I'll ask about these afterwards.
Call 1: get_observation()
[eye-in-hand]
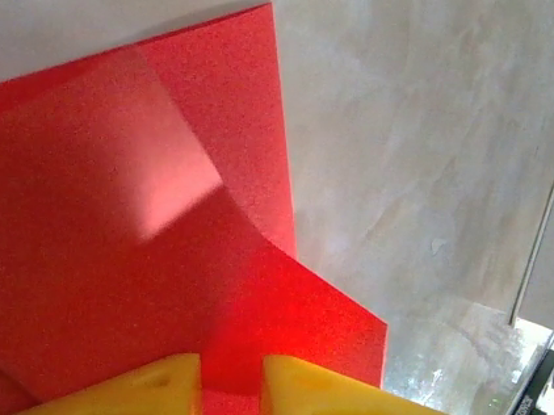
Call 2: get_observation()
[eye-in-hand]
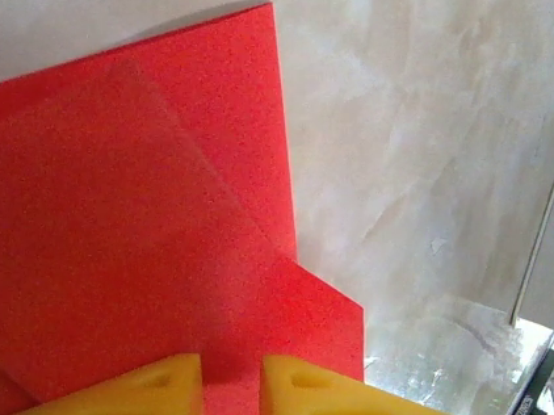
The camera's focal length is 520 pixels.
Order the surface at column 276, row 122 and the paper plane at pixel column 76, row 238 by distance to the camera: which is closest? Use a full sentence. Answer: Of the surface at column 276, row 122 and the paper plane at pixel column 76, row 238, the lower depth value goes to the paper plane at pixel column 76, row 238.
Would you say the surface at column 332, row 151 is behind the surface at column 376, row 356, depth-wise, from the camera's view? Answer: no
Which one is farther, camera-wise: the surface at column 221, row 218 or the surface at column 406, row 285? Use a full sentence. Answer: When the surface at column 221, row 218 and the surface at column 406, row 285 are compared by camera distance, the farther is the surface at column 406, row 285.
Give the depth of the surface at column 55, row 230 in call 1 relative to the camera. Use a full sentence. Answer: The distance from the camera to the surface at column 55, row 230 in call 1 comes out to 6.4 centimeters.
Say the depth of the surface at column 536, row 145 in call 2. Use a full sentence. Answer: The surface at column 536, row 145 in call 2 is at a depth of 26.0 centimeters.
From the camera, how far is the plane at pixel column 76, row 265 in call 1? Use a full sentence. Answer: The plane at pixel column 76, row 265 in call 1 lies at roughly 6.8 centimeters from the camera.
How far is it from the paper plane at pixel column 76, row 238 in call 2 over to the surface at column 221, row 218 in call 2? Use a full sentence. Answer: The paper plane at pixel column 76, row 238 in call 2 and the surface at column 221, row 218 in call 2 sit about 2.7 centimeters from each other.
